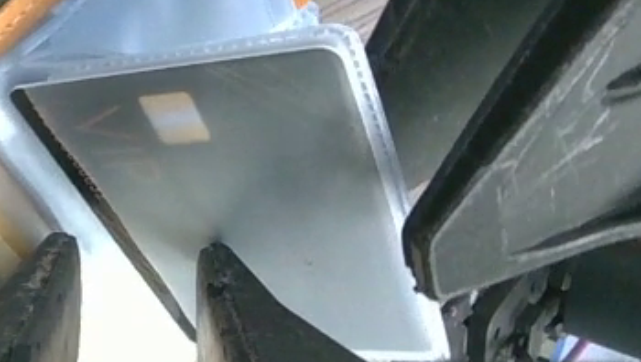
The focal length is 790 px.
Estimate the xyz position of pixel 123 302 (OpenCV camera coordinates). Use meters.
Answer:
(-0.041, 0.025, 0.161)

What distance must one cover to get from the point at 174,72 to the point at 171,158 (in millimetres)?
19

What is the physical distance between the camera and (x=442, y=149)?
0.140m

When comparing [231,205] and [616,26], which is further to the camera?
[231,205]

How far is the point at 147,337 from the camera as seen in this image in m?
0.173

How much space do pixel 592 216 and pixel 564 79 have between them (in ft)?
0.083

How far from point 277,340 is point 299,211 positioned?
0.037m

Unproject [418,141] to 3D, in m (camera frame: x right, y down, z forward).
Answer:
(0.015, -0.007, 0.137)

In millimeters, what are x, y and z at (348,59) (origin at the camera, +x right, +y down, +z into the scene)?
(3, -16, 104)

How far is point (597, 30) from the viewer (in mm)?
108

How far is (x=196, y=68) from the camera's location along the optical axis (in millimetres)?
111

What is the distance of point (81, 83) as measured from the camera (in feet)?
0.391

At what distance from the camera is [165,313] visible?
171mm

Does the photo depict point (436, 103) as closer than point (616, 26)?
No

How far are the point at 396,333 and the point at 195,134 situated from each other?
2.05 inches

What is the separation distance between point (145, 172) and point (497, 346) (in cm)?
28.1

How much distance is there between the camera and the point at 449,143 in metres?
0.140

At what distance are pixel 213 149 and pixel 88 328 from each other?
5.6cm

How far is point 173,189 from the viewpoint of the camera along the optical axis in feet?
0.435

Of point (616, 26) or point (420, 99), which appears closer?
point (616, 26)

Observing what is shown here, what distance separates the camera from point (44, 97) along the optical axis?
124 mm
